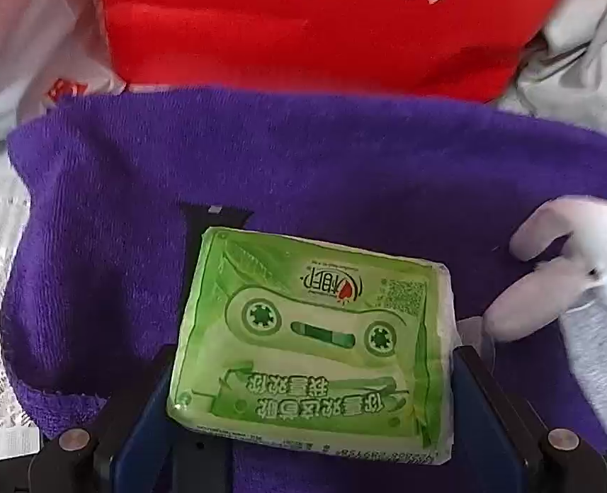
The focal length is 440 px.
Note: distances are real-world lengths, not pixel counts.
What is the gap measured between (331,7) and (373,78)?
0.161 ft

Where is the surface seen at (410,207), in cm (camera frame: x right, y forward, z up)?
(5.1, 20.4, 1.8)

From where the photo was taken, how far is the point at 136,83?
0.216 m

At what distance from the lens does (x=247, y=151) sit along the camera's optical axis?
7.24 inches

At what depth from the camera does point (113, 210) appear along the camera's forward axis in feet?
0.527

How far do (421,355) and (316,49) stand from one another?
15.7cm

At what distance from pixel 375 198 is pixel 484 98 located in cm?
10.1

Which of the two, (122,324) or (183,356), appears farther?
(122,324)

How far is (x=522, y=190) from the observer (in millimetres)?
223

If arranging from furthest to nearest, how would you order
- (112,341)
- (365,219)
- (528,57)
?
1. (528,57)
2. (365,219)
3. (112,341)

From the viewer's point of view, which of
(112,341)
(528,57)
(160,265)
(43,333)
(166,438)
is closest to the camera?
(166,438)

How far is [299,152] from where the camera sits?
19.1cm

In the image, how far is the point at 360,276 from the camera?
0.112 metres

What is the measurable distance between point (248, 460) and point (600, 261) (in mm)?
156

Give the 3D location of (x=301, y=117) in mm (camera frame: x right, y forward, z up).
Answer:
(-1, 183, 56)

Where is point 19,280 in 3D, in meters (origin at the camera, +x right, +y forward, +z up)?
(-0.098, 0.128, -0.012)

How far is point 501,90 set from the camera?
229 mm

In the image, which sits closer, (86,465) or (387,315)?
(86,465)

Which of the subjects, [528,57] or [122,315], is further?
[528,57]

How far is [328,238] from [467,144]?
91 mm

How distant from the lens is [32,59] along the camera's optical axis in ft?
0.546

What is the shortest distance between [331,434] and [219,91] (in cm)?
14.1

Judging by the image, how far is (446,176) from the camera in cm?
21.5
